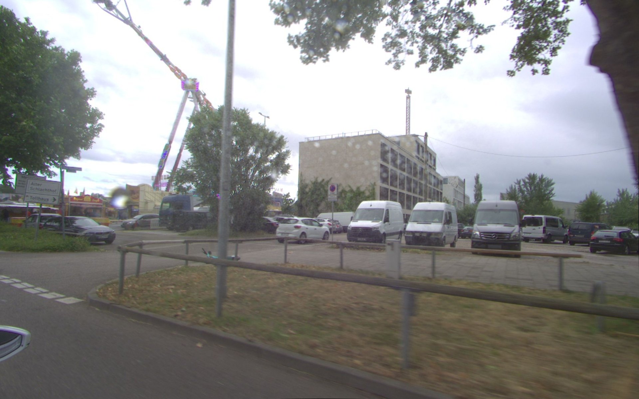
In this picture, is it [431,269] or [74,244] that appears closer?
[431,269]

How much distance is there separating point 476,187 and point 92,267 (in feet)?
230

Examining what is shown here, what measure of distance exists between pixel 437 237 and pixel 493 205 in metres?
3.04

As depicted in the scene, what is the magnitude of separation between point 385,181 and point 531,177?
22489 mm

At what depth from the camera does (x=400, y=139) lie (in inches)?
3013

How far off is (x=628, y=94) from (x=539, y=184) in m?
55.0

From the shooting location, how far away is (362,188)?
50.2m

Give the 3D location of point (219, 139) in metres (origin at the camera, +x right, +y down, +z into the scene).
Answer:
(-7.07, -4.50, 22.98)

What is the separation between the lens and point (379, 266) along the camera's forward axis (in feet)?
33.1

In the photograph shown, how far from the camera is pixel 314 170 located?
54791 millimetres

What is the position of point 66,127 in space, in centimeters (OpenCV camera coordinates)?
(-1550, -461, 1995)

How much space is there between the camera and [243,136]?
878 inches

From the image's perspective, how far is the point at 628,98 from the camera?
13.3ft

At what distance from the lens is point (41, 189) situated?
46.2ft

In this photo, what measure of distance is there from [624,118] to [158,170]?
267 ft

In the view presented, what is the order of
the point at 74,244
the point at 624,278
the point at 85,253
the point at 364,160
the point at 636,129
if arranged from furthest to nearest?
1. the point at 364,160
2. the point at 74,244
3. the point at 85,253
4. the point at 624,278
5. the point at 636,129

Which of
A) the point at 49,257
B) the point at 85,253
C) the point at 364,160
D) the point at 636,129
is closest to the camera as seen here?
the point at 636,129

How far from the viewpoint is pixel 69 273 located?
7854 millimetres

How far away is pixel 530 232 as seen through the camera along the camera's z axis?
28.5m

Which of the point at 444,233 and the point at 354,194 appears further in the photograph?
the point at 354,194

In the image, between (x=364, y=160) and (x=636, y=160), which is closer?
(x=636, y=160)

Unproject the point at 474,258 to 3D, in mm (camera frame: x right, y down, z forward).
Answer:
(6070, 1998, 12799)

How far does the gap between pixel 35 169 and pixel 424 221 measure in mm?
20982
